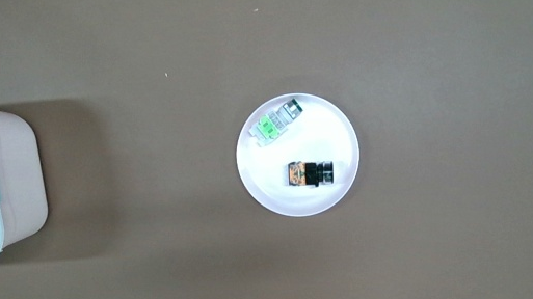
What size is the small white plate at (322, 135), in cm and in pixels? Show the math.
Physical size ≈ 18.4 cm
Opposite edges: (298, 93), (298, 216)
Size in pixels = 216 - 93 = 123 px
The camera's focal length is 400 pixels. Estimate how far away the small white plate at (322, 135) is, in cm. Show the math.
Distance = focal length · physical size / size in pixels = 400 · 18.4 / 123 = 59.8 cm
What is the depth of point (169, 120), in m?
0.625
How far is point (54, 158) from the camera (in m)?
0.642
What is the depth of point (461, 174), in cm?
61.2
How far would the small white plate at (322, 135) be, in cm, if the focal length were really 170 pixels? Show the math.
Distance = focal length · physical size / size in pixels = 170 · 18.4 / 123 = 25.4 cm
